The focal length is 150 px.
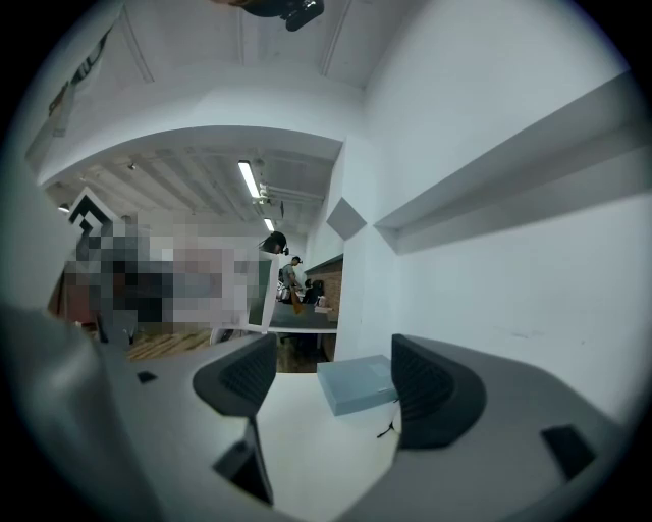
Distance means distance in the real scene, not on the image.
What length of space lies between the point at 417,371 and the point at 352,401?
46.3 centimetres

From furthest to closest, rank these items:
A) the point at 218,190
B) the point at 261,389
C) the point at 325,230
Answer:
the point at 218,190, the point at 325,230, the point at 261,389

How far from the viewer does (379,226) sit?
2.656 ft

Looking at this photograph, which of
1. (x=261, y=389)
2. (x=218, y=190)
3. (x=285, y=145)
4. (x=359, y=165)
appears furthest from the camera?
(x=218, y=190)

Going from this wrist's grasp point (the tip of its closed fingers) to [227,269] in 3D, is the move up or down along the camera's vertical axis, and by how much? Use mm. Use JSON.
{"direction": "up", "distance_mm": 40}

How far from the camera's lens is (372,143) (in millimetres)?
879

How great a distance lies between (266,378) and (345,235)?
1.055 meters

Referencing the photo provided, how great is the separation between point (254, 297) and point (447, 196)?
633 mm

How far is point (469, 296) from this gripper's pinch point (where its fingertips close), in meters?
0.543

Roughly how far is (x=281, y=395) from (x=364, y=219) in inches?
33.63

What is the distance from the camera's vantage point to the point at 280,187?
3059 millimetres

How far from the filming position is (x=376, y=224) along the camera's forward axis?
0.784m

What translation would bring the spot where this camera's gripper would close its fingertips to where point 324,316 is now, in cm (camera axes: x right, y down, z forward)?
(-7.6, 59.9, 159.9)

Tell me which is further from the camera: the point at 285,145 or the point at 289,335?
the point at 289,335

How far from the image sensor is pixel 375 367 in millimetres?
542

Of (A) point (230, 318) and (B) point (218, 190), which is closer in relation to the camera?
(A) point (230, 318)

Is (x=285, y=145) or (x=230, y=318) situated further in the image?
(x=285, y=145)

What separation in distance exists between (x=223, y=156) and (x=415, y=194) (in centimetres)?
341.2

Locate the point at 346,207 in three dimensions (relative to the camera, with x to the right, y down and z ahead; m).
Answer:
(0.085, -0.294, 0.827)

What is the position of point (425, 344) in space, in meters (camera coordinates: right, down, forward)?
(0.049, 0.044, 0.067)

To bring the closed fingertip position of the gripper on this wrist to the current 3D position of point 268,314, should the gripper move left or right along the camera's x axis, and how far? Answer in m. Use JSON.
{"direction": "left", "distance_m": 0.088}

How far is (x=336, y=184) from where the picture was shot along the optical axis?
3.128 ft

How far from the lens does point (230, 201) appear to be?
3911 millimetres

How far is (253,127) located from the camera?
81.4cm

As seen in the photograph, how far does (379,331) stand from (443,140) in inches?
33.58

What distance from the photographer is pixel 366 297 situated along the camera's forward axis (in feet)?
2.447

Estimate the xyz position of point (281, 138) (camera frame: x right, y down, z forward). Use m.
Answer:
(-0.368, -0.900, 0.927)
